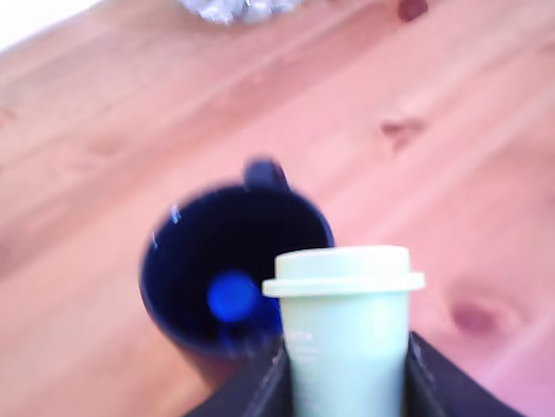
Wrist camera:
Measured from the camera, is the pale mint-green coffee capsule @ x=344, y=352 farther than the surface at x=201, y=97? no
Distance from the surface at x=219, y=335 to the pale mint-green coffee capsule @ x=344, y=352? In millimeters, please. 184 mm
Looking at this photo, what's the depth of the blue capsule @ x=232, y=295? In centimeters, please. 26.6 cm
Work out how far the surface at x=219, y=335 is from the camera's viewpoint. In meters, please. 0.279 m
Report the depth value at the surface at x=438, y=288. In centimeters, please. 30.3 cm
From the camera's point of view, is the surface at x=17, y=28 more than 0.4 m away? yes
